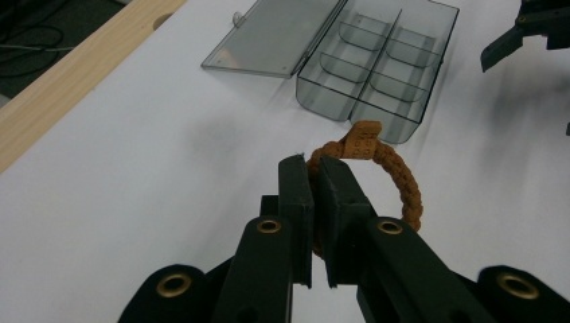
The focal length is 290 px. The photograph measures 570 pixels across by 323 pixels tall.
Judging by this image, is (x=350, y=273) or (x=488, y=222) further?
(x=488, y=222)

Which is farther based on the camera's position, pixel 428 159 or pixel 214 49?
pixel 214 49

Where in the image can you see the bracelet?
(395,176)

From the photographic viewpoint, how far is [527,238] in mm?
257

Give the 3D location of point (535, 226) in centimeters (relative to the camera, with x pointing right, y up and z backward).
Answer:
(22.6, -5.9, -26.1)

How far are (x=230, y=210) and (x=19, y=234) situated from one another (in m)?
0.185

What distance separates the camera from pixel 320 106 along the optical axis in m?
0.303

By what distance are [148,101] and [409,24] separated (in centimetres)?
33.1

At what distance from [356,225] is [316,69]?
285mm

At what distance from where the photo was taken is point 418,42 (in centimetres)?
36.7

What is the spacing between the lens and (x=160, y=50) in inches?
14.11

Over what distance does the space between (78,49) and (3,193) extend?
206 mm

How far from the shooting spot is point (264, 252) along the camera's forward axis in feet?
0.204

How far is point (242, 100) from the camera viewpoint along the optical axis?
324 millimetres

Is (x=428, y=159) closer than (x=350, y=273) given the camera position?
No

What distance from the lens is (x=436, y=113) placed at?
1.044ft

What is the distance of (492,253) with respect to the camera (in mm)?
250

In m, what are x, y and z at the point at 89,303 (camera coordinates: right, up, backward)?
(-0.156, -0.113, -0.231)
